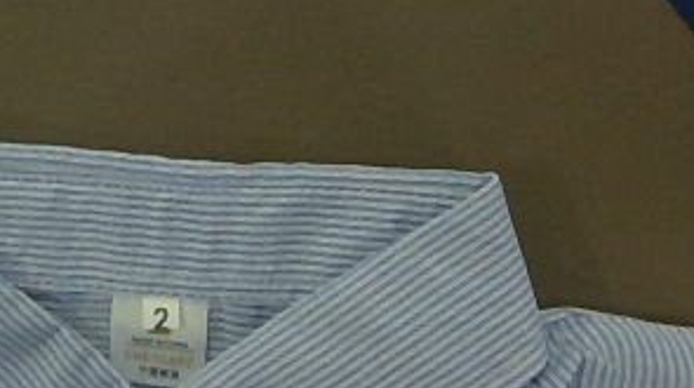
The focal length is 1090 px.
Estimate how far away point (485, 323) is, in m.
0.27
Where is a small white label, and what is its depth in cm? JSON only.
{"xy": [158, 332], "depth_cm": 28.4}
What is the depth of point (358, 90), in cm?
28.4
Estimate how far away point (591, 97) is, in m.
0.28
